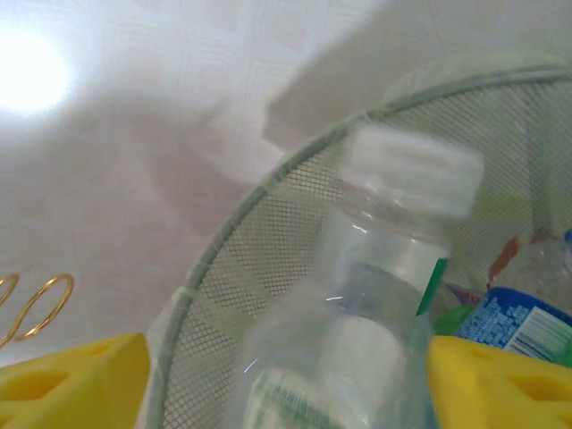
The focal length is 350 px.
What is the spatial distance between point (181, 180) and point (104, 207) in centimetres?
7.4

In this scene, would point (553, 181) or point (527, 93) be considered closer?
point (527, 93)

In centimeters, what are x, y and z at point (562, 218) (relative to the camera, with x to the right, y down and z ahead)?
(16.8, 0.1, 21.1)

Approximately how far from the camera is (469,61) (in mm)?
185

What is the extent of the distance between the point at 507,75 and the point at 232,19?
0.544 ft

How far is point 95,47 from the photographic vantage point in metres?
0.23

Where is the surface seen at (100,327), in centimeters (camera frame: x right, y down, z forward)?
(-22.1, 13.1, 41.6)

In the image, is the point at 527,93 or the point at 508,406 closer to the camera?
the point at 508,406

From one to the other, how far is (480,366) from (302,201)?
17.5 centimetres

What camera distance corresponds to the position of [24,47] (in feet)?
0.71

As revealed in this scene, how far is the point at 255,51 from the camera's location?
244 mm

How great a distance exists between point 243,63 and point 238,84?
1.6 cm

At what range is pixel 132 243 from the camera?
13.31 inches

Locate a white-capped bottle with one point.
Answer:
[384, 268]

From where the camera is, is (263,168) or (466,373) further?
(263,168)

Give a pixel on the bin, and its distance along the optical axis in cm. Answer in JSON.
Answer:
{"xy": [268, 191], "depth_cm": 23.0}

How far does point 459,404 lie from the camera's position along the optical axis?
78 millimetres

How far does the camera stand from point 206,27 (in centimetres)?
22.9

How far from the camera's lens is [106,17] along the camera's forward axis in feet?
0.70
